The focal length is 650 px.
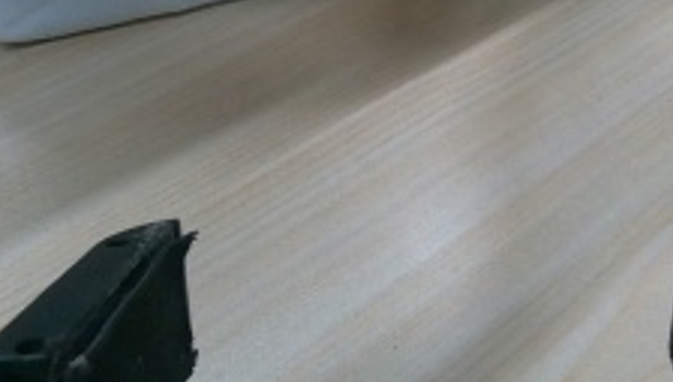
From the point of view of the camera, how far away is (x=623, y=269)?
5.68 inches

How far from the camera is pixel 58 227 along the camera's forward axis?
153 millimetres

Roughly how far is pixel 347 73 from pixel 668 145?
0.286 feet

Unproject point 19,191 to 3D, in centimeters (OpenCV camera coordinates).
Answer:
(-7.4, 0.0, 15.9)

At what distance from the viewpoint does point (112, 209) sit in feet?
0.512

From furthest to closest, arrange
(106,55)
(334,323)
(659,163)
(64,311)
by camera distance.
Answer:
(106,55) > (659,163) > (334,323) > (64,311)

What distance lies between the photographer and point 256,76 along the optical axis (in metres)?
0.180

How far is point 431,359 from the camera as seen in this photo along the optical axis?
133 millimetres

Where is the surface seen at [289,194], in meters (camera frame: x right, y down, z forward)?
(-0.011, 0.001, 0.158)

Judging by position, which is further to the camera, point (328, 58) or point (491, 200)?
point (328, 58)

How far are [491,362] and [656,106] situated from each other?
0.089 meters

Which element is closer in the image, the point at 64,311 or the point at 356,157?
the point at 64,311

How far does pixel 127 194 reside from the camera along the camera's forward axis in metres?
0.158

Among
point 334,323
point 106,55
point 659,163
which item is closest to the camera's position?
point 334,323

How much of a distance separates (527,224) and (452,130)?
0.106 ft

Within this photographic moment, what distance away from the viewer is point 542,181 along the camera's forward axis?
0.519 ft

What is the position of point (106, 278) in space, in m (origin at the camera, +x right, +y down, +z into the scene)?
(-0.027, 0.011, 0.080)

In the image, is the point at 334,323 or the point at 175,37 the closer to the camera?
the point at 334,323

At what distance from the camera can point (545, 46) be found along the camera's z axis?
0.606 ft

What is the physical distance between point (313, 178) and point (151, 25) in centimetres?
7.2

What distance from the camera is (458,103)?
6.82 inches

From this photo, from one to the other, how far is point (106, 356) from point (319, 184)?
0.301ft

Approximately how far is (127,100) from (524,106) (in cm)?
10.5
